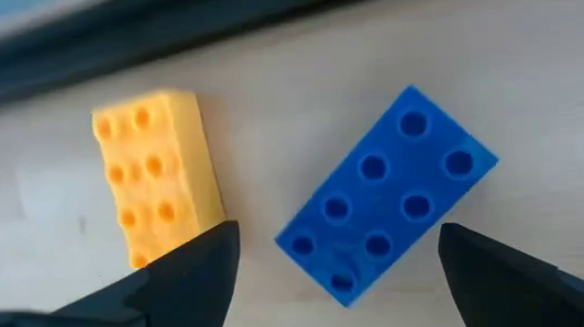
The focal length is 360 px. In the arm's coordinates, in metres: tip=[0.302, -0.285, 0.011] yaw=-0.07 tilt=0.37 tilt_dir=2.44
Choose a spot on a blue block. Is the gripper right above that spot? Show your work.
Blue block: at (387, 193)
Going straight down, the gripper lands at: (346, 233)
Gap right in the image ~ 0.012 m
Gap up in the image ~ 0.014 m
Image right, in the arm's axes = (cos(yaw), sin(yaw)) = (cos(-0.07), sin(-0.07)) = (0.998, -0.070)
Image up, in the arm's axes = (-sin(yaw), cos(yaw)) = (0.070, 0.998)
Move = gap right * image right + gap up * image up = 0.012 * (0.998, -0.070) + 0.014 * (0.070, 0.998) = (0.013, 0.013) m
Target = tip + move = (0.302, -0.285) + (0.013, 0.013) = (0.315, -0.272) m
Distance to move = sqrt(0.013**2 + 0.013**2) = 0.018 m
Lined up (within 0.02 m)? 0.018 < 0.02, so yes
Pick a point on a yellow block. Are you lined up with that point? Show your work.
Yellow block: at (157, 176)
Going straight down, the gripper lands at: (346, 233)
Gap right in the image ~ -0.068 m
Gap up in the image ~ 0.014 m
Image right, in the arm's axes = (cos(yaw), sin(yaw)) = (cos(-0.07), sin(-0.07)) = (0.998, -0.070)
Image up, in the arm's axes = (-sin(yaw), cos(yaw)) = (0.070, 0.998)
Move = gap right * image right + gap up * image up = -0.068 * (0.998, -0.070) + 0.014 * (0.070, 0.998) = (-0.067, 0.019) m
Target = tip + move = (0.302, -0.285) + (-0.067, 0.019) = (0.235, -0.266) m
Distance to move = sqrt((-0.067)**2 + 0.019**2) = 0.070 m
Lined up (within 0.02 m)? 0.070 >= 0.02, so no
